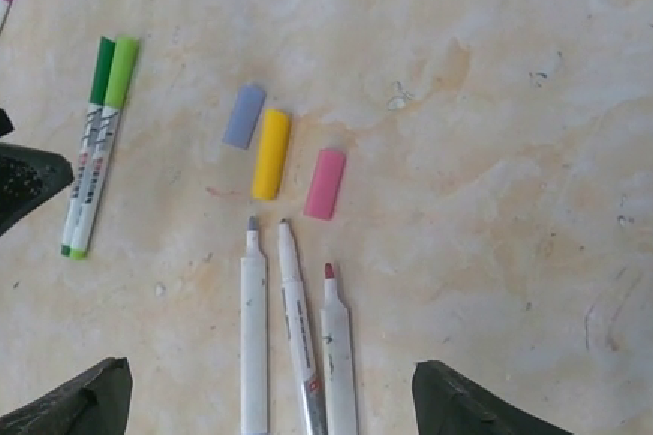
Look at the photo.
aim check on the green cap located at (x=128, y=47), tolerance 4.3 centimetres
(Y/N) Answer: N
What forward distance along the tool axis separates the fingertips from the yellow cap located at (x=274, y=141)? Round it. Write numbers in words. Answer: fifteen centimetres
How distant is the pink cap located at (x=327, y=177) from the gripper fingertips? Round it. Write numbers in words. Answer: thirteen centimetres
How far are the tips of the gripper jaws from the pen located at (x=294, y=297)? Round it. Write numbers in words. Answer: twelve centimetres
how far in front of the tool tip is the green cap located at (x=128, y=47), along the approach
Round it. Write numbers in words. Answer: twenty-six centimetres
